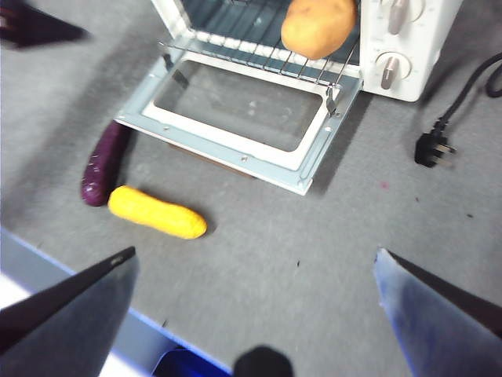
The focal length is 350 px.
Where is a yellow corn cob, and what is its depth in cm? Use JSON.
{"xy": [131, 204], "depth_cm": 43.2}
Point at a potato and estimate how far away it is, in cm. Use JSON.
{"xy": [318, 27], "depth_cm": 35.0}
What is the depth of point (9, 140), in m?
0.585
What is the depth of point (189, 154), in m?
0.495
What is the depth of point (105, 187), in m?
0.468
